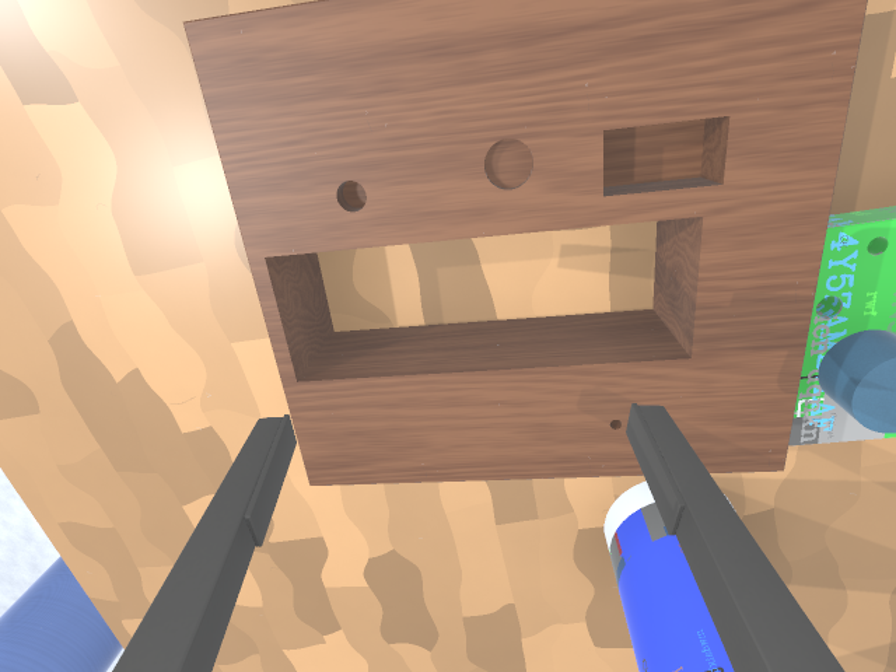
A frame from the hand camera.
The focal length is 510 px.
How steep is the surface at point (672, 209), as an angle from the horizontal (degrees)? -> 0
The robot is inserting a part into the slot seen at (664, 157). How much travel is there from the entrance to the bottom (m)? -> 0.018
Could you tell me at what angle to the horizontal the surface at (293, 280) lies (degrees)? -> 90
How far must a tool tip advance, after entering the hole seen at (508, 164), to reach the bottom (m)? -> 0.004
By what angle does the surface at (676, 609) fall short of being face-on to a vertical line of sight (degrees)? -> 90
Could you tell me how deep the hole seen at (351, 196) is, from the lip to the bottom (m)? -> 0.007
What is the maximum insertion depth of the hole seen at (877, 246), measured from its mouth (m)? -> 0.008
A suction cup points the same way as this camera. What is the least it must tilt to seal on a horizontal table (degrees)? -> 24
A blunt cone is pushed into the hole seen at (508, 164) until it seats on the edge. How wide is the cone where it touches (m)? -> 0.015
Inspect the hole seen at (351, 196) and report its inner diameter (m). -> 0.010
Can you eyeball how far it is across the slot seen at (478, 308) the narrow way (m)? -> 0.047
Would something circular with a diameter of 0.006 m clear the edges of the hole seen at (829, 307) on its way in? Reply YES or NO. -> YES
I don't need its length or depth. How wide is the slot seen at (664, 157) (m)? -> 0.018
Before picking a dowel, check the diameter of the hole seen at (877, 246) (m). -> 0.007
